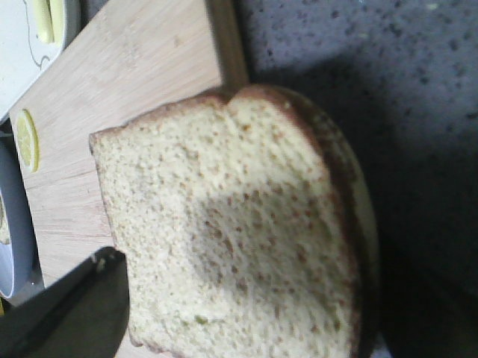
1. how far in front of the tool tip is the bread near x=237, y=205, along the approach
1.0 centimetres
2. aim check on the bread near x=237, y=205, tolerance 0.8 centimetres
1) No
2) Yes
1) No
